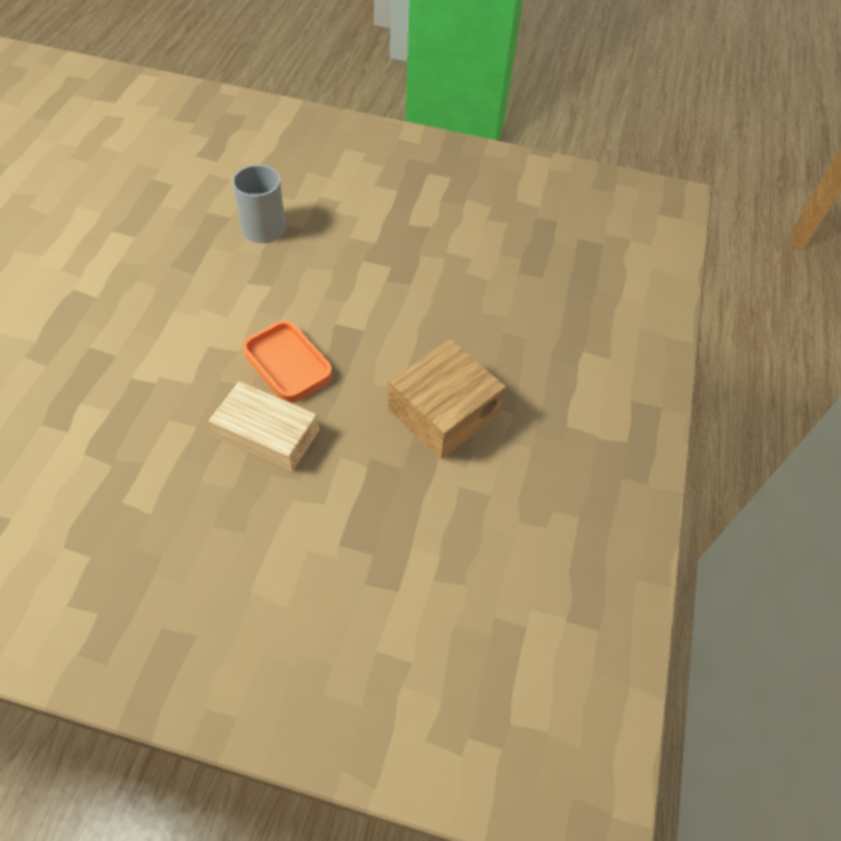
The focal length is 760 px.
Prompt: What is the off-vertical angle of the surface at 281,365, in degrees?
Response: 90

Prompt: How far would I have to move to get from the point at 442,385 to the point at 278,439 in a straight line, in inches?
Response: 5.6

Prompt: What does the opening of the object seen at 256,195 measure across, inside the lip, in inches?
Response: 1.7

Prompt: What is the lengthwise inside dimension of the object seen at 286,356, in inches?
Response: 2.9

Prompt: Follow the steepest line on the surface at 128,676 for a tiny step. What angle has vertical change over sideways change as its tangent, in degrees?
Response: 0

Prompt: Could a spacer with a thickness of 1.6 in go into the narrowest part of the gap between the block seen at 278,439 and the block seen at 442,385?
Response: yep

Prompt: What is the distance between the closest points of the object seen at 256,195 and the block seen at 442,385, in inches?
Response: 9.2

